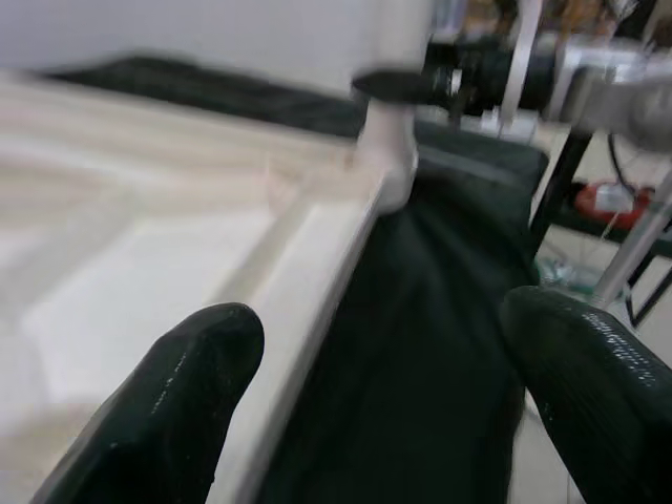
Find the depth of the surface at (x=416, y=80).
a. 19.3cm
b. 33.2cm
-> b
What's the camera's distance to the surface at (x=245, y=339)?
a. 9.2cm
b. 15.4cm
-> a
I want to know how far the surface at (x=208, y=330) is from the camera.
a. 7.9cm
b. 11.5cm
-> a
